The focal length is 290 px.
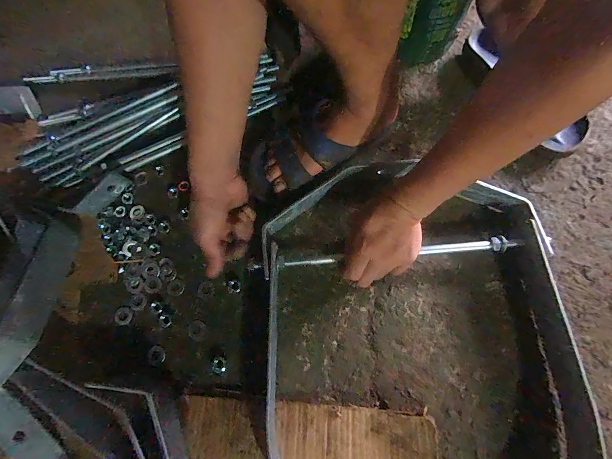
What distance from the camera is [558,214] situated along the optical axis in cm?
44.5

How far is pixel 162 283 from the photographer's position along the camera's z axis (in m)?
0.431

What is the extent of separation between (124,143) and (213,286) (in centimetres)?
29.3

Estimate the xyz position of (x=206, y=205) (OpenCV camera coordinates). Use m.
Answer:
(-0.124, -0.030, 0.361)

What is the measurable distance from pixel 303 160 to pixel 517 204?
0.315 metres

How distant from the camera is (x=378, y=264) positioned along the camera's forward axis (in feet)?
1.244

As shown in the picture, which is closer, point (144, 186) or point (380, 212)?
point (380, 212)

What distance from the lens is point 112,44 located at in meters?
0.577

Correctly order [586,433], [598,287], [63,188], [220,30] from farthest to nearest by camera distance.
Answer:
[63,188] → [598,287] → [586,433] → [220,30]

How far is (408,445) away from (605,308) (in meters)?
0.331

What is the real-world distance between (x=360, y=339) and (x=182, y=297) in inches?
10.37

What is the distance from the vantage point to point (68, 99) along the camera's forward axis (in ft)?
1.802

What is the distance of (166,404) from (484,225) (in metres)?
0.508

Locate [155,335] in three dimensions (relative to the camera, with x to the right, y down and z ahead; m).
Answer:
(-0.212, 0.149, 0.408)

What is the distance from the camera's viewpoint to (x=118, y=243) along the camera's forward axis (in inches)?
17.51

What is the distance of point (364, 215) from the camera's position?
0.445 meters

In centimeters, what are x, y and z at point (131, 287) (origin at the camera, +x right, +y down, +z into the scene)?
(-26.2, 8.7, 43.3)

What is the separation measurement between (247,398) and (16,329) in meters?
0.291

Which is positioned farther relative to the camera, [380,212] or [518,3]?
[518,3]

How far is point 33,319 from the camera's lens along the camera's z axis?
0.364 meters

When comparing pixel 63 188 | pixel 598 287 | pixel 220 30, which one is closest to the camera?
pixel 220 30

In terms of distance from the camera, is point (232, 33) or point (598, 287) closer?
point (232, 33)

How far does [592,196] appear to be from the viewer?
17.80 inches
